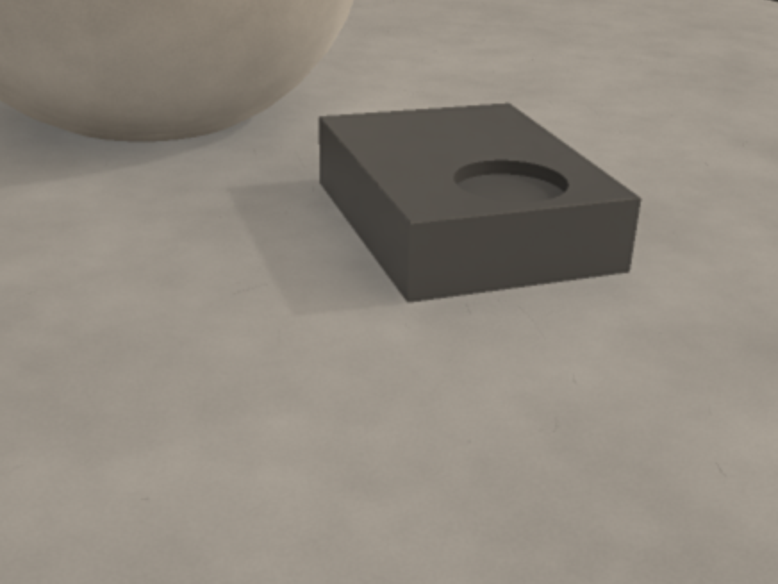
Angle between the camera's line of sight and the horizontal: 27 degrees
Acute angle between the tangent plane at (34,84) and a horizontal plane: 56 degrees
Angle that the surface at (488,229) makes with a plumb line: 0 degrees
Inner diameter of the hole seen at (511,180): 4 cm
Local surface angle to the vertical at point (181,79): 31 degrees
